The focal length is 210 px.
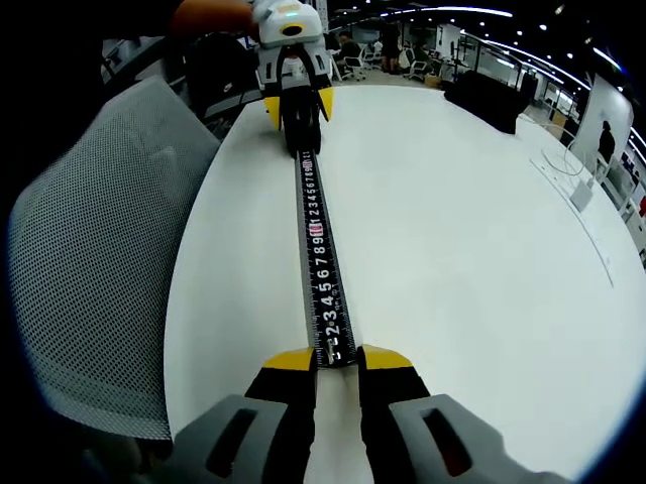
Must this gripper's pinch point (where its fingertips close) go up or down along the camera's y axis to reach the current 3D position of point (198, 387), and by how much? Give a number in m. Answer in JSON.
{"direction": "down", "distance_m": 0.041}

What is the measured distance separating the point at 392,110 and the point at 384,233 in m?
0.327

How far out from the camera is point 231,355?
126 millimetres

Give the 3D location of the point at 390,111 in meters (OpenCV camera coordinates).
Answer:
(0.116, -0.270, 0.351)

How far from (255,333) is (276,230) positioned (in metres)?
0.092

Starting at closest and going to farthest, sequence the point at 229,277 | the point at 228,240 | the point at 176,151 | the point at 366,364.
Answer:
the point at 366,364 → the point at 229,277 → the point at 228,240 → the point at 176,151

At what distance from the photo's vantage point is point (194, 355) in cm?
12.4

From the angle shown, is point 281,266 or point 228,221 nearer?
point 281,266

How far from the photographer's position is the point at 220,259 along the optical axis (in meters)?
0.173

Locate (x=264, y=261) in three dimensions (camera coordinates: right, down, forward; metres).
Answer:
(-0.054, 0.012, 0.170)

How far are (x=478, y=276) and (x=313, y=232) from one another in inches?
5.66

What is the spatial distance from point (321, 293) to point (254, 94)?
107.5 cm

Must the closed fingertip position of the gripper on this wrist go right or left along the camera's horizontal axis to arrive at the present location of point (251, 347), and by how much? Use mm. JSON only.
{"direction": "left", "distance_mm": 59}

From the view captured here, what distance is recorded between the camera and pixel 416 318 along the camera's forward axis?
135mm

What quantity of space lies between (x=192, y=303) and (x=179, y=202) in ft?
0.516

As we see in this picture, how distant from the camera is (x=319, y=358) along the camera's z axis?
11.0 centimetres

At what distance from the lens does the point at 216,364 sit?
0.121 m

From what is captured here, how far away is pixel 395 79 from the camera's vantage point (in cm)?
324.2

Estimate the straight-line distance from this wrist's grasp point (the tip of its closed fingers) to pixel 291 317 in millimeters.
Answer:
38

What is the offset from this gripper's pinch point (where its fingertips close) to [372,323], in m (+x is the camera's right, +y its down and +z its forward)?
(0.024, -0.011, 0.010)

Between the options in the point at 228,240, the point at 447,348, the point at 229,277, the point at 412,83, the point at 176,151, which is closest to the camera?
the point at 447,348

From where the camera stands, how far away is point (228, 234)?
190 millimetres

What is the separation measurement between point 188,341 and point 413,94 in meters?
0.680

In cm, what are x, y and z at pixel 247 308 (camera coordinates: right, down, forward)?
(-6.2, 4.5, 14.7)

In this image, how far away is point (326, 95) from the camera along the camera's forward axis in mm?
230

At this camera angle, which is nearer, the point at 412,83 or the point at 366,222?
the point at 366,222

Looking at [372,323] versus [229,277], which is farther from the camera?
[229,277]
